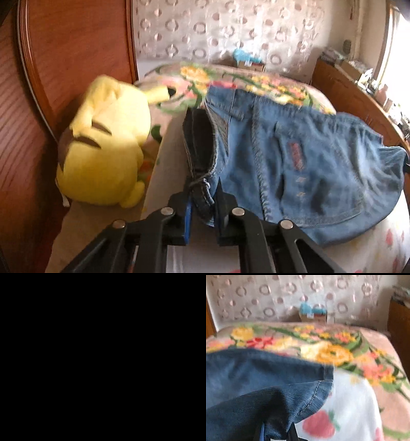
**How far from pixel (383, 438) is pixel (320, 278) (meters)? Digits only.**
1.82

**Depth reading at pixel (383, 395) (meters)? Digits only.**
0.59

**Estimate depth: pixel (250, 307). Measure in meters. Digits only.**
1.85

**For this image, determine the depth of pixel (279, 301). Measure in meters. Digits only.**
1.81

**distance from camera to pixel (349, 315) (meters)? Digits only.**
1.81

**Pixel (311, 301): how much farther than pixel (383, 438) (meters)? Digits only.**
1.63

